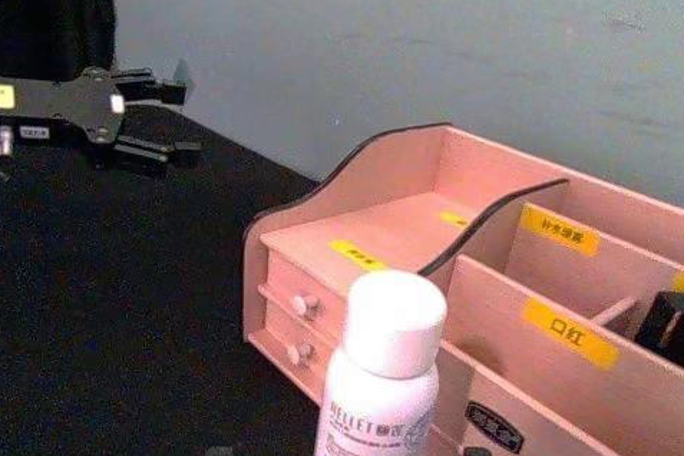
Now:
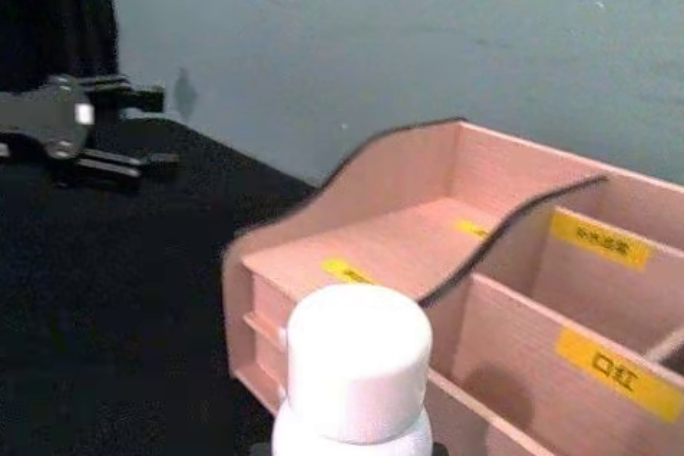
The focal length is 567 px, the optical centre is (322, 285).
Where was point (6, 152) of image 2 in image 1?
[48, 135]
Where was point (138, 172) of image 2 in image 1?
[166, 158]
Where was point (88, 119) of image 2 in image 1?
[119, 108]
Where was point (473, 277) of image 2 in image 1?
[459, 258]
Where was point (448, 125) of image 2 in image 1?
[436, 129]
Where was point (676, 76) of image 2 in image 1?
[627, 97]
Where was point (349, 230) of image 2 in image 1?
[349, 216]
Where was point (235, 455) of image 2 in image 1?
[253, 403]
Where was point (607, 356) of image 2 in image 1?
[562, 320]
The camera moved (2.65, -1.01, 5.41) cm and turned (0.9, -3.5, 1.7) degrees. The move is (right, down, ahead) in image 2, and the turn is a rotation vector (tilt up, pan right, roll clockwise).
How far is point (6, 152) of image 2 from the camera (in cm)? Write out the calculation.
Match in image 1: (48, 135)
Lens distortion: small
Corrected for the turn = (48, 135) rotated by (-0.9, 3.5, -1.7) degrees = (86, 156)
Parallax in x = 86 - 6 = 80 px
Pixels from centre = 86 - 322 = -236 px
Depth = (focal length · move right - pixels from centre · move ahead) / parallax = (567 · 2.65 - (-236) · 5.41) / 80 = (1502.55 - (-1276.76)) / 80 = 2779.31 / 80 = 34.7 cm
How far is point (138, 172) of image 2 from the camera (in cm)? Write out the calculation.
Match in image 1: (166, 158)
Lens distortion: small
Corrected for the turn = (166, 158) rotated by (-0.9, 3.5, -1.7) degrees = (200, 173)
Parallax in x = 200 - 138 = 62 px
Pixels from centre = 200 - 322 = -122 px
Depth = (focal length · move right - pixels from centre · move ahead) / parallax = (567 · 2.65 - (-122) · 5.41) / 62 = (1502.55 - (-660.02)) / 62 = 2162.57 / 62 = 34.9 cm
